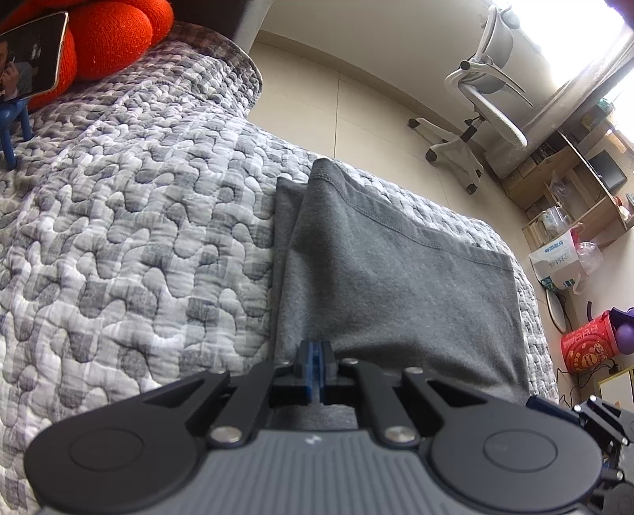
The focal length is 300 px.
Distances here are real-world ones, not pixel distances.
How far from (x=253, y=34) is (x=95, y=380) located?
62.5 cm

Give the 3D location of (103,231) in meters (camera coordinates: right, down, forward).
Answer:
(-0.130, -0.030, 0.150)

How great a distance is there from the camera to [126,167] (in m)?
0.174

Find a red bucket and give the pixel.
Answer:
(587,349)

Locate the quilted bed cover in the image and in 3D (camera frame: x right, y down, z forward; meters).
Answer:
[139,238], at (-0.107, -0.025, 0.159)

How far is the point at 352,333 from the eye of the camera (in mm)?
175

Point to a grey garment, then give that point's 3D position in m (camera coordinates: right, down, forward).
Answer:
[396,285], at (0.059, 0.005, 0.203)

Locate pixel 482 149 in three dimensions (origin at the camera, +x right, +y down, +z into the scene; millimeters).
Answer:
(1334, -1019, 1893)

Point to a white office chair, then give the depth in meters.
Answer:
(476,103), 1.134 meters

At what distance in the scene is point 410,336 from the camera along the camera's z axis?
0.185m

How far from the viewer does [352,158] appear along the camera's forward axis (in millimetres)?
1084

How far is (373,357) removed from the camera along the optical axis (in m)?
0.173

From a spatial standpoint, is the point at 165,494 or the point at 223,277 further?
the point at 223,277

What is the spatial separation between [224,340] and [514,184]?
235.2 cm

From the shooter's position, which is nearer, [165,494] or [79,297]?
[165,494]

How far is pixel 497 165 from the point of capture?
180.0 cm

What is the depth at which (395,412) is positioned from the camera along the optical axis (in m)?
0.071

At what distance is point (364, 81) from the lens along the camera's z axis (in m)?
1.639

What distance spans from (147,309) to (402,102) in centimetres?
214.2

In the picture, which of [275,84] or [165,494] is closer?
[165,494]

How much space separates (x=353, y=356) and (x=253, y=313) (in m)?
0.064
